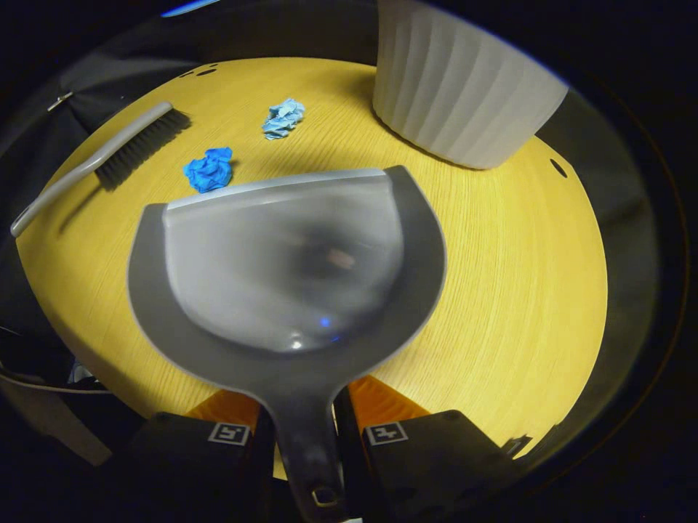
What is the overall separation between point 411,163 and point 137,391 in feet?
1.120

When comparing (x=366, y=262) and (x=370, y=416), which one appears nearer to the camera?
(x=370, y=416)

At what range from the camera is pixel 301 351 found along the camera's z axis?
0.138 m

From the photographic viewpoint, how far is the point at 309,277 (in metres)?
0.155

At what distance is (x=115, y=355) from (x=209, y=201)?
0.574 feet

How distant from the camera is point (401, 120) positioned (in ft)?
0.624

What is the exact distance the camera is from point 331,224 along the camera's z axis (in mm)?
167

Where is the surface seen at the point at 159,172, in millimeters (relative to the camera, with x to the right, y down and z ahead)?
(-191, -111, 166)

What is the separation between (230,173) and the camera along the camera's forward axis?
0.161 meters

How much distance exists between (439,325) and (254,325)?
0.427 feet

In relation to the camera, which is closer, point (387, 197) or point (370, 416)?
point (370, 416)

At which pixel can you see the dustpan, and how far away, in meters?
(284, 269), 0.153 meters

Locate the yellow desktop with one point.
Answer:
(513, 290)

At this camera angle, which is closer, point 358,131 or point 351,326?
point 351,326

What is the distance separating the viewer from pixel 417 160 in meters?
0.210

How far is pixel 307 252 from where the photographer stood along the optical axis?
0.159 meters

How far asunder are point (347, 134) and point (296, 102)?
0.072 m

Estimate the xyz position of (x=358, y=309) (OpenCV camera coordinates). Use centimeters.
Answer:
(0.7, 3.6, 15.4)

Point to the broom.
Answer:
[102, 163]

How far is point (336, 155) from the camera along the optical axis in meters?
0.196
